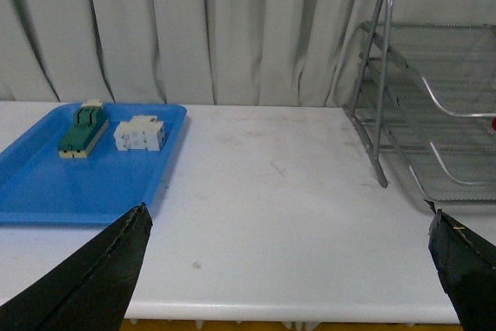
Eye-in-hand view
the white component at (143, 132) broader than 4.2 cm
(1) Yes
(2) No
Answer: 1
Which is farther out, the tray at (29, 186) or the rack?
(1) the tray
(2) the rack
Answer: 2
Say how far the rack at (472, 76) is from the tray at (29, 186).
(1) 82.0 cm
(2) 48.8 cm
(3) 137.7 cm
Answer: 1
